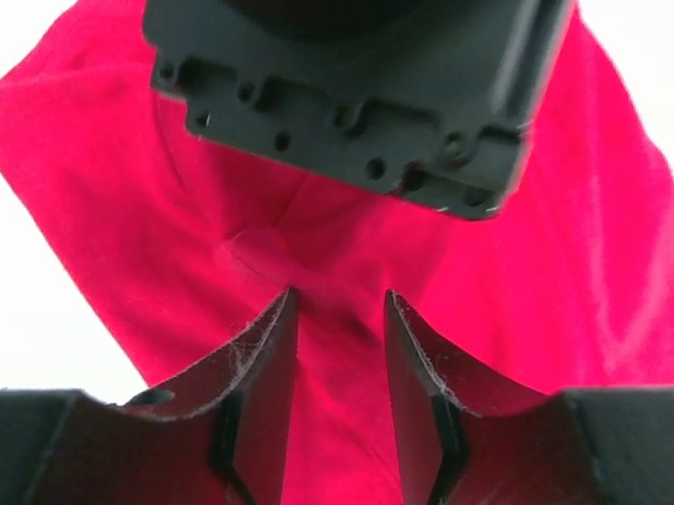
Input: What's the distance to the surface at x=481, y=311 from the camera position in m? Round it.
Output: 0.18 m.
Input: distance from camera to the surface at x=219, y=5 in m? Round it.
Output: 0.09 m.
Input: How far is the surface at x=116, y=38 to the surface at x=320, y=434 in m? Round it.
Output: 0.16 m.
Input: Distance of the surface at x=495, y=270 from the lens in m? Round it.
Output: 0.19 m.
Input: The surface at x=231, y=139 and the surface at x=116, y=38: which of them is farther from the lens?
Output: The surface at x=116, y=38.
Input: Compute the depth of the surface at x=385, y=247 in camera coordinates. Measure in m. Round it.
Output: 0.18 m.
